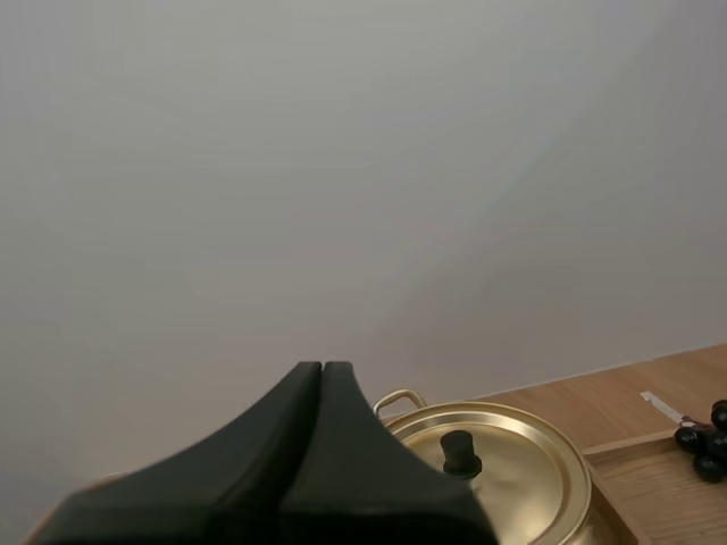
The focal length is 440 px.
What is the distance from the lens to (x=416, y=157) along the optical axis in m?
0.45

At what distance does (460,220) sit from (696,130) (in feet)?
0.89

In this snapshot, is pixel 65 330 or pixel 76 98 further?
pixel 65 330

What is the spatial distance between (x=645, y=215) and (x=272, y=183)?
411mm

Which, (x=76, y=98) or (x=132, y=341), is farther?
(x=132, y=341)

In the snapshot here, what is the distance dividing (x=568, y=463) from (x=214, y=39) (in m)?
0.46

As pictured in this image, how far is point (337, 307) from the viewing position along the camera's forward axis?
0.49 metres

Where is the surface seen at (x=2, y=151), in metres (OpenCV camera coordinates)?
(-0.354, -0.114, 0.420)

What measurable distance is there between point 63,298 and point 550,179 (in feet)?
1.75

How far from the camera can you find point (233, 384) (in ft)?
1.66

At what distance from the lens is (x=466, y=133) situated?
0.45 meters

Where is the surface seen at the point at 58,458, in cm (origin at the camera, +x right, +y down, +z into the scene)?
(-36.6, 22.1, 51.2)

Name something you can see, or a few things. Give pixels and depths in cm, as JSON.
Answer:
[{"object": "pot", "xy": [500, 470], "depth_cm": 30.8}]

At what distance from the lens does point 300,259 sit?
18.58 inches

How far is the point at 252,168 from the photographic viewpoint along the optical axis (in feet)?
1.46

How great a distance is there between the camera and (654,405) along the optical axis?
0.45 meters

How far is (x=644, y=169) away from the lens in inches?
18.72
